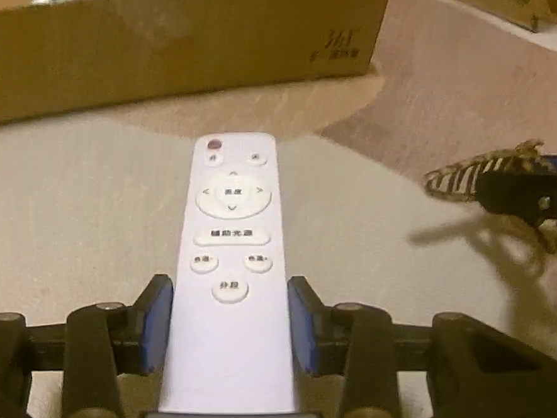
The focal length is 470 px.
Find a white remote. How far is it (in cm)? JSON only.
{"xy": [228, 362], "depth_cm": 12.2}
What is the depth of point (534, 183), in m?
0.154
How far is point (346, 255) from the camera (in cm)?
19.0
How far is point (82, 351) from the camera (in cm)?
8.0
